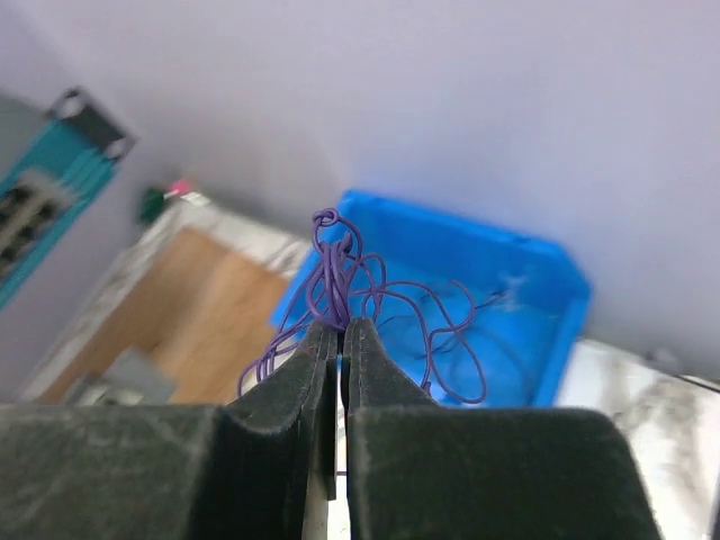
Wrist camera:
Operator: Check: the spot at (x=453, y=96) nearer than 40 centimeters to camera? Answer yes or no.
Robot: yes
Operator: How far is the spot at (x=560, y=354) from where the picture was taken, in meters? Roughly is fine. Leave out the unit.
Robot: 0.37
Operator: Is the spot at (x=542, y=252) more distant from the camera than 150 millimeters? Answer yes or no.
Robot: yes
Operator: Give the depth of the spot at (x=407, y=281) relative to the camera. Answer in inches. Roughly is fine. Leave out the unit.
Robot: 19
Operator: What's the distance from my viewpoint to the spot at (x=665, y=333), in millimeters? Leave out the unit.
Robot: 392
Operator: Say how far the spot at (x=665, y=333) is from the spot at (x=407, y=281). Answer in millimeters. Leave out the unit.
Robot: 245
